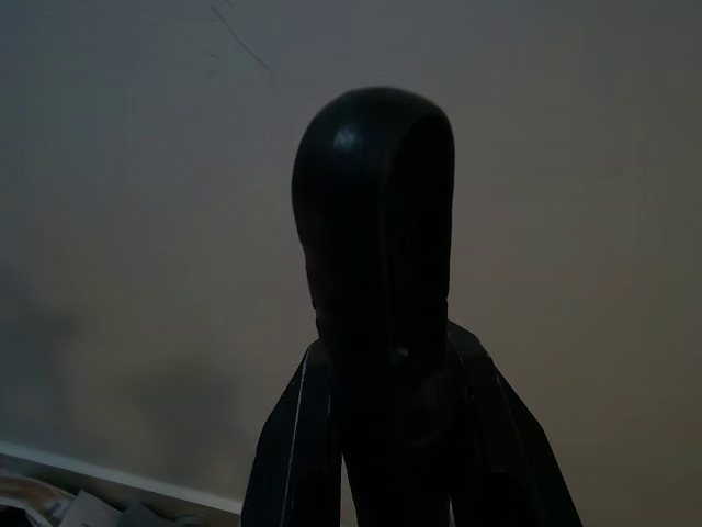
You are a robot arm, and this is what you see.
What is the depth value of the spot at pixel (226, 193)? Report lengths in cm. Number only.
39.6
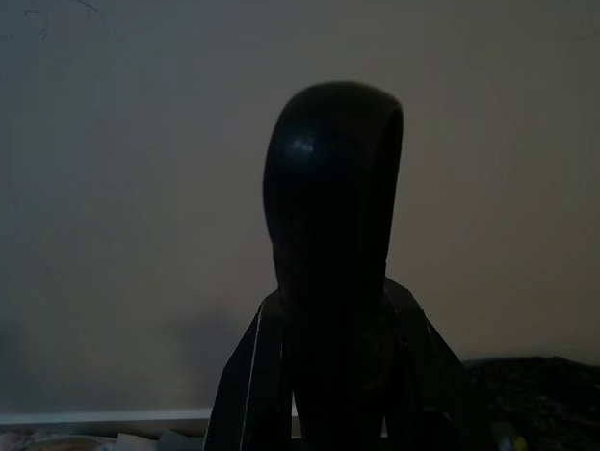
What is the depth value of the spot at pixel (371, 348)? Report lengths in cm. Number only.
6.8
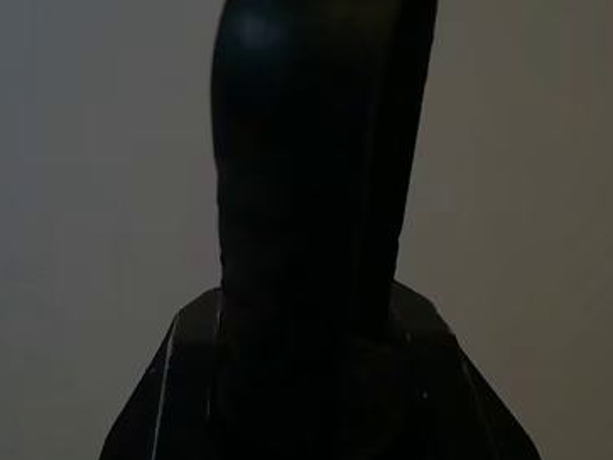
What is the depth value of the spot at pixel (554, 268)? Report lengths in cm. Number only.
42.5
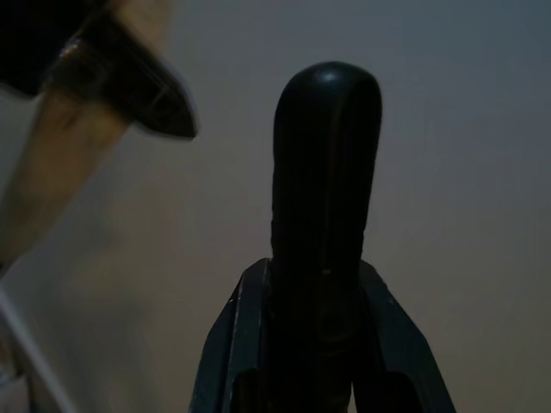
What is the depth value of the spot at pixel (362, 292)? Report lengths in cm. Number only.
7.9
